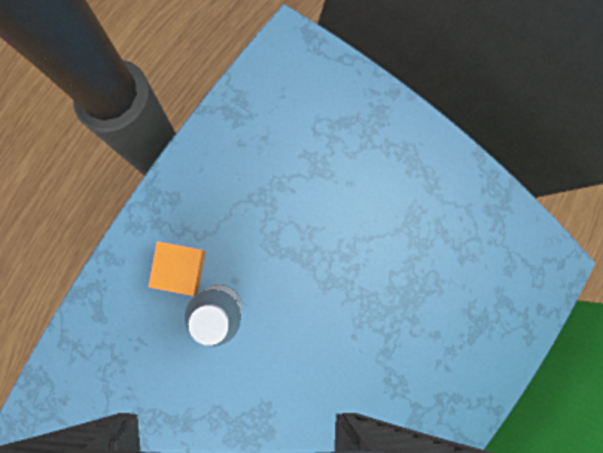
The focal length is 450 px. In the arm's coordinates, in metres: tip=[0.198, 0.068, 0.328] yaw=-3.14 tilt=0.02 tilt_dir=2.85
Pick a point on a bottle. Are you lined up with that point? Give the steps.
Bottle: at (212, 318)
Where the gripper would land: (242, 312)
Error right in the picture ≈ -0.022 m
Error up in the picture ≈ 0.012 m
Picture right, in the arm's axes = (cos(yaw), sin(yaw)) = (cos(-3.14), sin(-3.14)) = (-1.000, -0.002)
Picture up, in the arm's axes = (-sin(yaw), cos(yaw)) = (0.002, -1.000)
Move = error right * picture right + error up * picture up = -0.022 * (-1.000, -0.002) + 0.012 * (0.002, -1.000) = (0.022, -0.012) m
Target = tip + move = (0.198, 0.068) + (0.022, -0.012) = (0.220, 0.056) m
Length of the move = sqrt(0.022^2 + (-0.012)^2) = 0.025 m
Lined up (within 0.02 m)? 0.025 >= 0.02, so no
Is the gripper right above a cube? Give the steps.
Cube: at (177, 268)
Where the gripper would land: (242, 312)
Error right in the picture ≈ -0.063 m
Error up in the picture ≈ 0.048 m
Picture right, in the arm's axes = (cos(yaw), sin(yaw)) = (cos(-3.14), sin(-3.14)) = (-1.000, -0.002)
Picture up, in the arm's axes = (-sin(yaw), cos(yaw)) = (0.002, -1.000)
Move = error right * picture right + error up * picture up = -0.063 * (-1.000, -0.002) + 0.048 * (0.002, -1.000) = (0.063, -0.048) m
Target = tip + move = (0.198, 0.068) + (0.063, -0.048) = (0.261, 0.020) m
Length of the move = sqrt(0.063^2 + (-0.048)^2) = 0.079 m
Lined up (within 0.02 m)? 0.079 >= 0.02, so no
